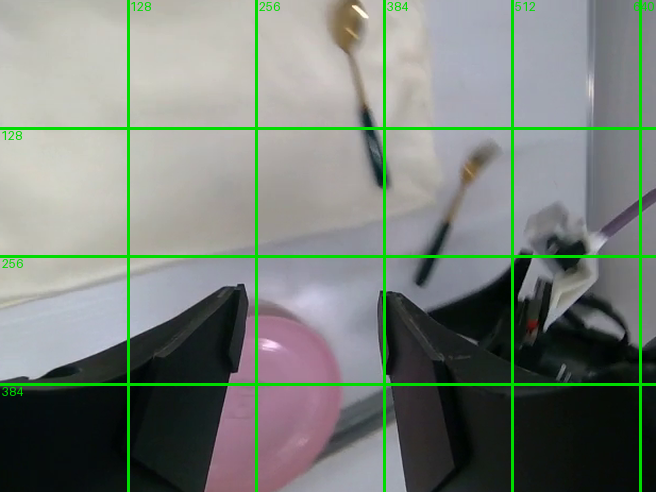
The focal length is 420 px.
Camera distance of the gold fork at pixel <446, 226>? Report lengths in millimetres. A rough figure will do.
498

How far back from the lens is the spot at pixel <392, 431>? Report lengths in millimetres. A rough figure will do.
513

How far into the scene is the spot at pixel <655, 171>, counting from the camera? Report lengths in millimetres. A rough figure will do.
593

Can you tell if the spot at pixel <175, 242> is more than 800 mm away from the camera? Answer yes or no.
no

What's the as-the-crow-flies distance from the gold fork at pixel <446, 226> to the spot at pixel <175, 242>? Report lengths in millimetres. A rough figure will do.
306

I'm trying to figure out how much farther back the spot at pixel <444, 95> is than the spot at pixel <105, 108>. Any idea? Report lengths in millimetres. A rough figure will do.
151

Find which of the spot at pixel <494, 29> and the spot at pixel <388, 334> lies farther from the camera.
spot at pixel <494, 29>

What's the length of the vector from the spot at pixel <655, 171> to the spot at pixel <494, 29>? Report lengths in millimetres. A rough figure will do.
327

